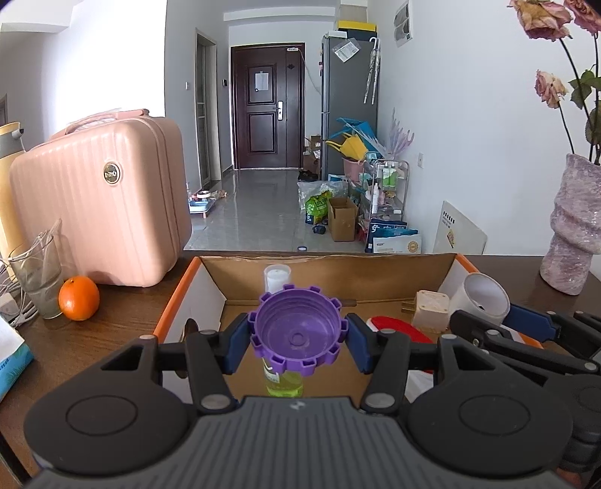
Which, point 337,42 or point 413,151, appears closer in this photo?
point 413,151

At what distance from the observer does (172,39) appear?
1919 mm

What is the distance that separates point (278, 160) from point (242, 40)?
215.4 cm

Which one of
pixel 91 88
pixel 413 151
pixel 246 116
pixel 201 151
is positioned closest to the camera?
pixel 413 151

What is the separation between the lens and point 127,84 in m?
1.931

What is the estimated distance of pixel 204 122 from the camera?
10.735 feet

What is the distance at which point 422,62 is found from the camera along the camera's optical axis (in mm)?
1345

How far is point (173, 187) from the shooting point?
0.362 meters

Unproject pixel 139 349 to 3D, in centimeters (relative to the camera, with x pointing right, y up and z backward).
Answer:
(-5.6, -3.5, -8.3)

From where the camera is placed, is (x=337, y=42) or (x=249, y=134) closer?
(x=337, y=42)

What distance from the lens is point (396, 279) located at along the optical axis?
0.337 meters

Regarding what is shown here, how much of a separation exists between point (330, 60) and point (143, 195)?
272.2 centimetres

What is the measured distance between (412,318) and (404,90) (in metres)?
2.001

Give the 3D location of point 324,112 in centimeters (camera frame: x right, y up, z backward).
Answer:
(25.7, 138.0, -257.0)

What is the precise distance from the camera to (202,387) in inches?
2.55

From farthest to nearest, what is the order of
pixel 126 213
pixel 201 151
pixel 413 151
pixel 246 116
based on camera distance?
pixel 246 116 → pixel 201 151 → pixel 413 151 → pixel 126 213

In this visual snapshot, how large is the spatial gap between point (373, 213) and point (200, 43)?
310.6 centimetres

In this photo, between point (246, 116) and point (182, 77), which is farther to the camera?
point (246, 116)

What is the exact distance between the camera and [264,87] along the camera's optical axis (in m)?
3.886

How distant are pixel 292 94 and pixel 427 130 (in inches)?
124.97

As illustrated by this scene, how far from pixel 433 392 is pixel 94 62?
3.330 m

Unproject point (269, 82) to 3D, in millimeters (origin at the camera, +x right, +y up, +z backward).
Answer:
(-465, 2640, -3853)

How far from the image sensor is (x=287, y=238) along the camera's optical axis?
7.534 ft
